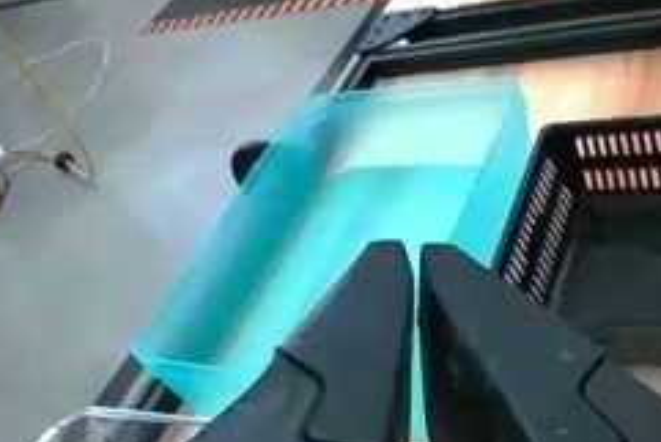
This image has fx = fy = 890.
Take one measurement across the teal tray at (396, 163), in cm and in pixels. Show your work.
Physical span ≈ 26.7 cm
Opposite edges: (155, 316), (524, 112)
Span in pixels = √((524 − 155)² + (316 − 112)²) = 422 px
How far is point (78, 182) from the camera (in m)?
2.868
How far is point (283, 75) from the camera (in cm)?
285.5
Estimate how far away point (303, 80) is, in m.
2.787
